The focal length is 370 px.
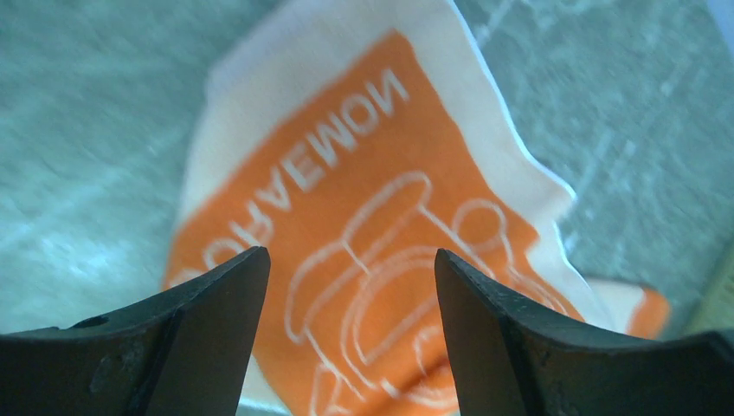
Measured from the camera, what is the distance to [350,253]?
0.971 feet

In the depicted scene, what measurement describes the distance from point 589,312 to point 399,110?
346 mm

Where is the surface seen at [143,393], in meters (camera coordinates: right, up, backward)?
(-0.041, -0.033, -0.067)

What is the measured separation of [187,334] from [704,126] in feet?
1.888

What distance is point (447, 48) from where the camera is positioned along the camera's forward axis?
0.285 meters

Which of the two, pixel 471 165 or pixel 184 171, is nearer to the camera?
pixel 184 171

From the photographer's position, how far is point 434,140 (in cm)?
29.9

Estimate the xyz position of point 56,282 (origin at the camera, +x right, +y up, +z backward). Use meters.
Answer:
(-0.189, -0.044, -0.226)

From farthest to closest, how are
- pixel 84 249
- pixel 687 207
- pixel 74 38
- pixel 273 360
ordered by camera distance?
1. pixel 687 207
2. pixel 273 360
3. pixel 84 249
4. pixel 74 38

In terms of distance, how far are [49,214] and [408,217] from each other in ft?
0.781

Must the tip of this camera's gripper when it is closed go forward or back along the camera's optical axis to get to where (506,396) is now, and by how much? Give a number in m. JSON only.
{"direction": "back", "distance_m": 0.073}

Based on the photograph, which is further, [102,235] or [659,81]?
[659,81]

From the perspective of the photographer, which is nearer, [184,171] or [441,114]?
[184,171]

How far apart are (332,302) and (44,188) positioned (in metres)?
0.200

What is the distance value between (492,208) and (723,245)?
0.431 meters

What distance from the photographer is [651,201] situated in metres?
0.432

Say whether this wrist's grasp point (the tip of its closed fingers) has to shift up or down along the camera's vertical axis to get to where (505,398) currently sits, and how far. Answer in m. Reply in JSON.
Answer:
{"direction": "down", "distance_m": 0.021}

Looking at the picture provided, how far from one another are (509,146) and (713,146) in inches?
12.73

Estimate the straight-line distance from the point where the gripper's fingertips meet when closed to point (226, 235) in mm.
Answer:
140

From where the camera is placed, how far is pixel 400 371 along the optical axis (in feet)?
1.071

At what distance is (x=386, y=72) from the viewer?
272 millimetres

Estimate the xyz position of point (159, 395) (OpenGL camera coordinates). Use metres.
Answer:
(-0.040, -0.036, -0.072)

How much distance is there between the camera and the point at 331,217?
28.1 centimetres

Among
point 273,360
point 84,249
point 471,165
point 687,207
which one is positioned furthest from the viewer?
point 687,207

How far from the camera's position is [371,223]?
0.296 metres

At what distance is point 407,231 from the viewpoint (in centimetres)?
31.0

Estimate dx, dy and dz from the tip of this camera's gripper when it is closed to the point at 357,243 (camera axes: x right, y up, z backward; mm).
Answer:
(-1, -9, -147)
